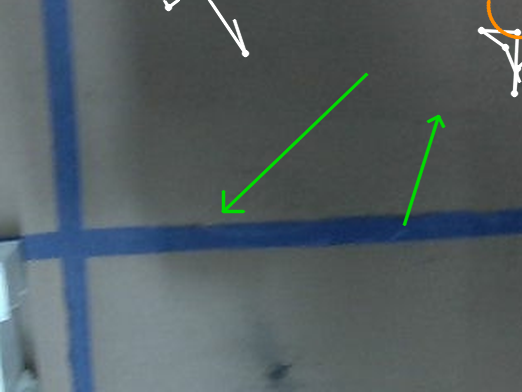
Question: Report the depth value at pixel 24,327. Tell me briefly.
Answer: From the lens, pixel 24,327 is about 30.0 centimetres away.

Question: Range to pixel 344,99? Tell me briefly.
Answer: The z-distance from the camera to pixel 344,99 is 30.3 centimetres.

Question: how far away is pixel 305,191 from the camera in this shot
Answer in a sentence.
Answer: The distance between the camera and pixel 305,191 comes out to 30.6 centimetres.

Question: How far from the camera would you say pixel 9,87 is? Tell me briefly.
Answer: The range from the camera to pixel 9,87 is 28.5 centimetres.

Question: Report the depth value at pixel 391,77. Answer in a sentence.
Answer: The estimated depth of pixel 391,77 from the camera is 30.4 centimetres.

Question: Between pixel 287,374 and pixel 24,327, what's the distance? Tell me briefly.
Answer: The straight-line distance between pixel 287,374 and pixel 24,327 is 10.9 centimetres.

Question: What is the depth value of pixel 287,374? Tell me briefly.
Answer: The camera sees pixel 287,374 at a depth of 31.7 centimetres.

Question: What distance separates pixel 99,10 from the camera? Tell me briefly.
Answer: The depth of pixel 99,10 is 28.5 centimetres.

